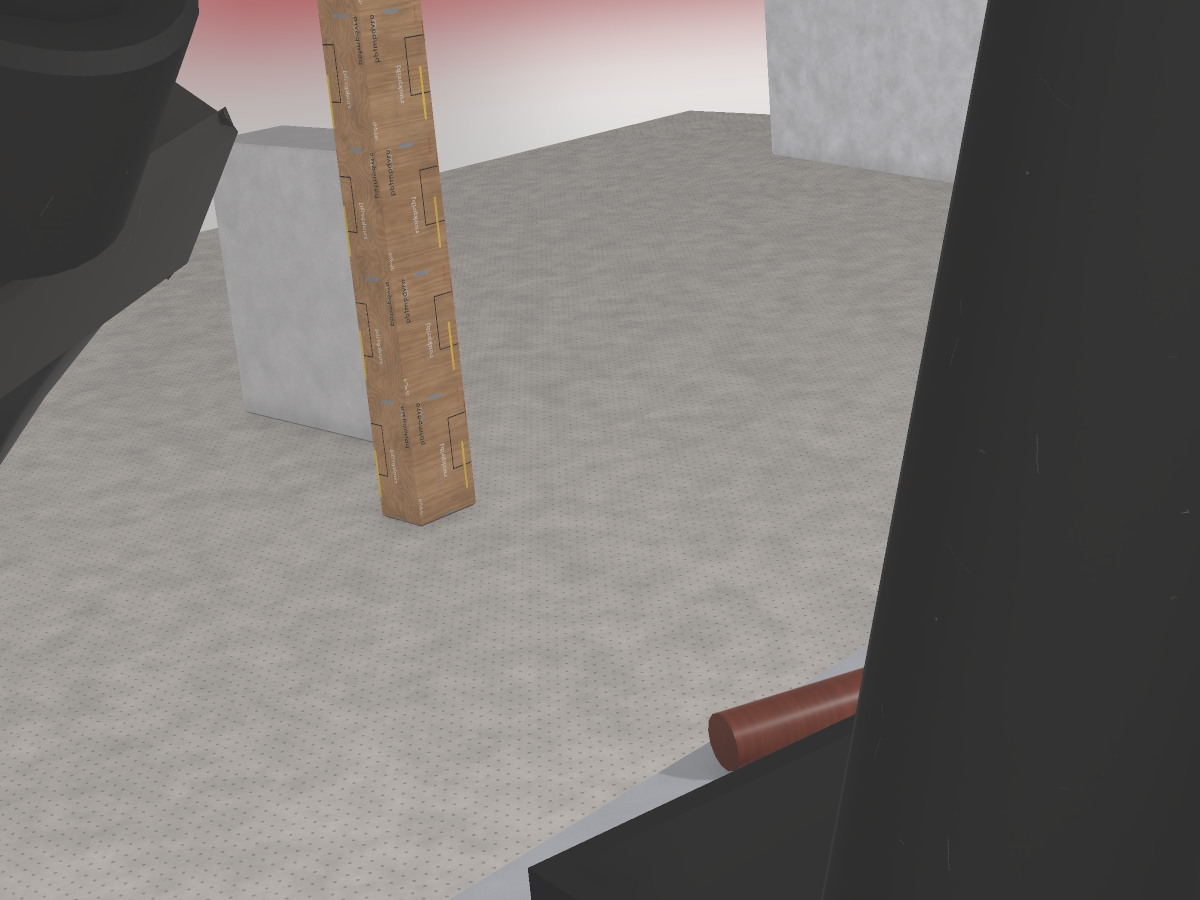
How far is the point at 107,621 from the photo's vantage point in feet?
8.467

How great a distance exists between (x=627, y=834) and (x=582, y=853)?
0.014 meters

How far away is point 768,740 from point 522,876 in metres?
0.121

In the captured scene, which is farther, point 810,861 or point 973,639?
point 810,861

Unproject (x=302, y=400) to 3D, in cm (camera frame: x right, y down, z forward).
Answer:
(-53.6, -8.9, 336.1)

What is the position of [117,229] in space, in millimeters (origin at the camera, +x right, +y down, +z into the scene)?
(-97, -44, 375)

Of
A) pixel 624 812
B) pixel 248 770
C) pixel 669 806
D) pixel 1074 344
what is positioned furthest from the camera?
pixel 248 770

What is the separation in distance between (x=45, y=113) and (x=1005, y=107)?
20.3 centimetres

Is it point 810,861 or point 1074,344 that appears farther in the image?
point 810,861

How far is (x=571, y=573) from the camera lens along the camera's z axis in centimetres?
260.7

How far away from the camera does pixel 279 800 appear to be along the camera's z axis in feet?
6.724

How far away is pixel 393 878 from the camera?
1.874 meters

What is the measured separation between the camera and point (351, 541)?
280.0 centimetres

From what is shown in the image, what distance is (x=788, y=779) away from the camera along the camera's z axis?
527 millimetres

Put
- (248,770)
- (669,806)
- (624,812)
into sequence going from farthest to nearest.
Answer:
1. (248,770)
2. (624,812)
3. (669,806)

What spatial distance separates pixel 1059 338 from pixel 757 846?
0.364m

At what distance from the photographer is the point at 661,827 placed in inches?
19.69

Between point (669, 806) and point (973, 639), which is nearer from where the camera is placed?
point (973, 639)

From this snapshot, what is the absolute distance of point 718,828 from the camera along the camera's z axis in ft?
1.686

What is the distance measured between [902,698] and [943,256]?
0.051 metres

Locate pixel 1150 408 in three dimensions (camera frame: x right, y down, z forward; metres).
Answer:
(0.053, -0.004, 0.180)

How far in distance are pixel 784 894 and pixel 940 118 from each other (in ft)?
15.331

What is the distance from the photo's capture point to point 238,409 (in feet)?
11.568
